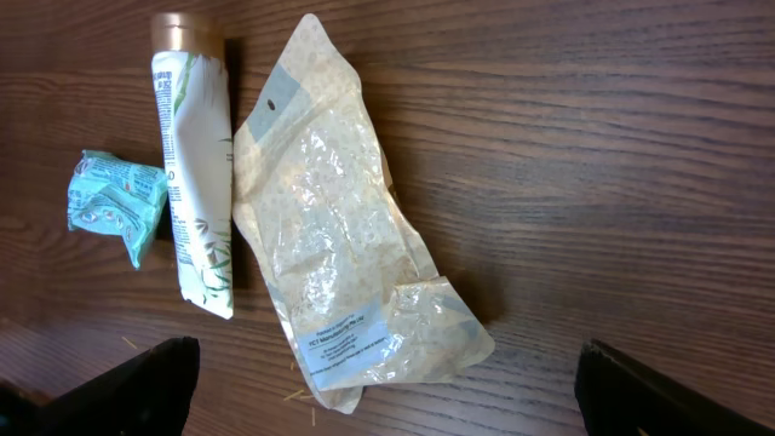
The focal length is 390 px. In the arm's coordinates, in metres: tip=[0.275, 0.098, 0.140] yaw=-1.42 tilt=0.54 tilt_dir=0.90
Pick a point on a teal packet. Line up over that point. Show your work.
Teal packet: at (116, 193)
Where the gripper would land: (481, 265)
Gap right in the image ~ -0.300 m
Gap up in the image ~ 0.045 m
Image right, in the arm's axes = (cos(yaw), sin(yaw)) = (cos(-1.42), sin(-1.42)) = (0.150, -0.989)
Image up, in the arm's axes = (-sin(yaw), cos(yaw)) = (0.989, 0.150)
Move = gap right * image right + gap up * image up = -0.300 * (0.150, -0.989) + 0.045 * (0.989, 0.150) = (0.000, 0.303) m
Target = tip + move = (0.275, 0.098) + (0.000, 0.303) = (0.275, 0.401) m
Distance to move = sqrt(0.000**2 + 0.303**2) = 0.303 m
Already lined up (within 0.02 m)? 0.303 >= 0.02, so no
